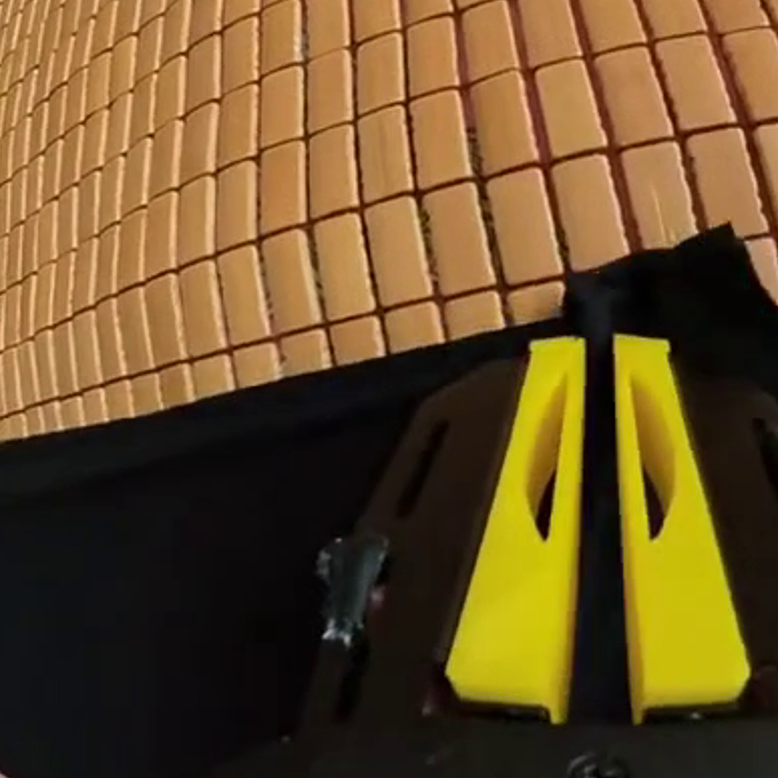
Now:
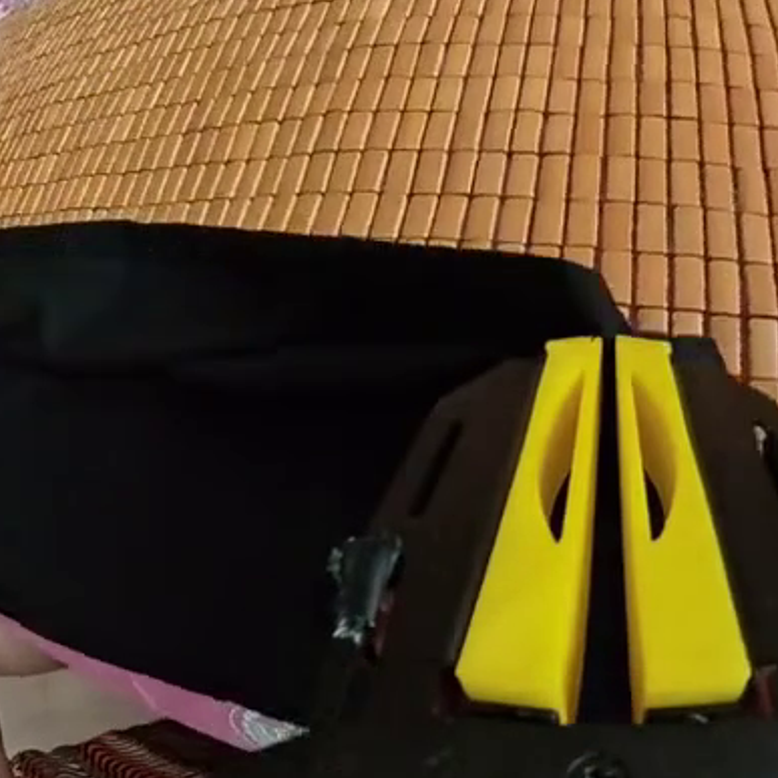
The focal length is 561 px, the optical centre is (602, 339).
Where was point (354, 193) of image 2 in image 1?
[265, 79]
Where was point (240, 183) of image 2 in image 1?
[107, 139]
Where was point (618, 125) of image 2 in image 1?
out of view
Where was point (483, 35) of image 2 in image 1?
out of view
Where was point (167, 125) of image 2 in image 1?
[13, 113]
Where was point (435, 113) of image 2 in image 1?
out of view
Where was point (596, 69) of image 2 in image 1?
out of view
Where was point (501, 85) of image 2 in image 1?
out of view
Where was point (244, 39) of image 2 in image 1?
out of view
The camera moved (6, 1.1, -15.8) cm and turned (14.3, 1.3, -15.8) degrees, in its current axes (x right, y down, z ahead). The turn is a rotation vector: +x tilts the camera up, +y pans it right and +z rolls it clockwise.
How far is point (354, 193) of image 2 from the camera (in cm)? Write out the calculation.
Same point in image 1: (265, 79)
Lens distortion: too large to triangulate
Estimated depth ≈ 38.6 cm
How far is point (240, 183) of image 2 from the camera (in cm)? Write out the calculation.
Same point in image 1: (107, 139)
Lens distortion: too large to triangulate
Estimated depth ≈ 39.8 cm
